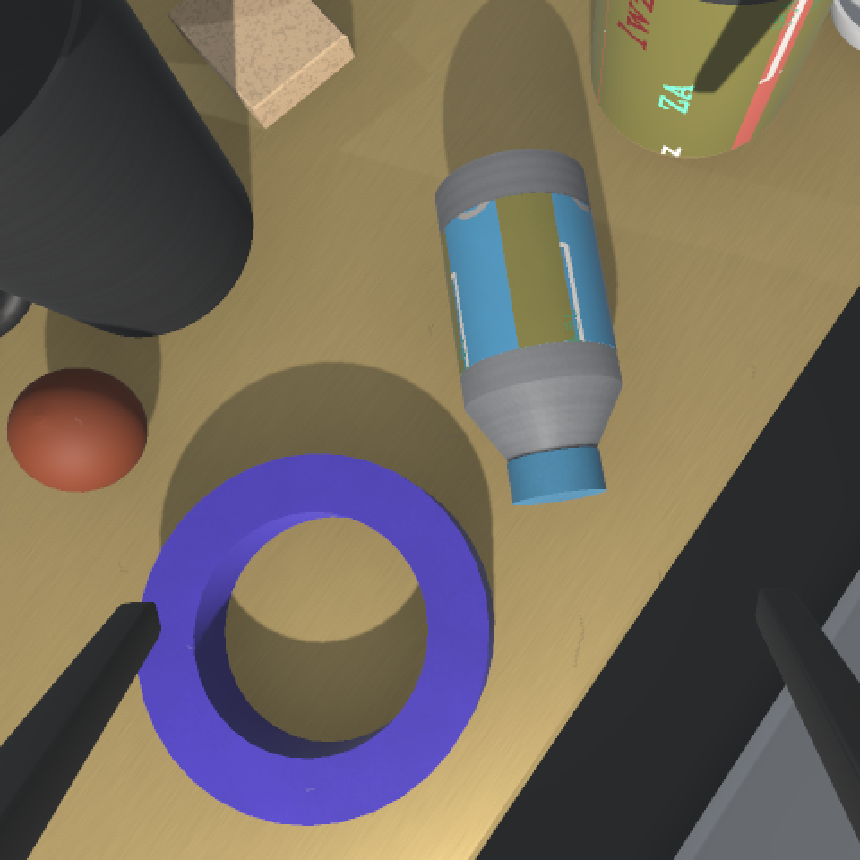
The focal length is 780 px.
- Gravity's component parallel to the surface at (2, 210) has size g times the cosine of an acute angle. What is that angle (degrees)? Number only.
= 3
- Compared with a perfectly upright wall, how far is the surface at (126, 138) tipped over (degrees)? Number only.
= 4
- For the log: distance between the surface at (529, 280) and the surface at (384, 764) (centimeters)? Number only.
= 15.4
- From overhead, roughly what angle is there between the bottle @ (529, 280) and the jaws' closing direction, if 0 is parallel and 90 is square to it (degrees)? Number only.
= 83
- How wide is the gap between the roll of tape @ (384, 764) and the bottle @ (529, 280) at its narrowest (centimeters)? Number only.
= 1.9
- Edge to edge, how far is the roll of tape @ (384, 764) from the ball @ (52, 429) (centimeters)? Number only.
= 2.9
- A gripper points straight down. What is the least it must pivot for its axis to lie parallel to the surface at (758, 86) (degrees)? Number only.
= 0
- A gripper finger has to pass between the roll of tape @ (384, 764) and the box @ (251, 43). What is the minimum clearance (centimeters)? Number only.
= 13.6
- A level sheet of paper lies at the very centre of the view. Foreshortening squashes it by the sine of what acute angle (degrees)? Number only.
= 76
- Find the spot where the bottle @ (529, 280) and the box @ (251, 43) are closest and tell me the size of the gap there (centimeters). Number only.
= 8.3
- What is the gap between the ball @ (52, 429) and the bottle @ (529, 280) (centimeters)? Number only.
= 11.2
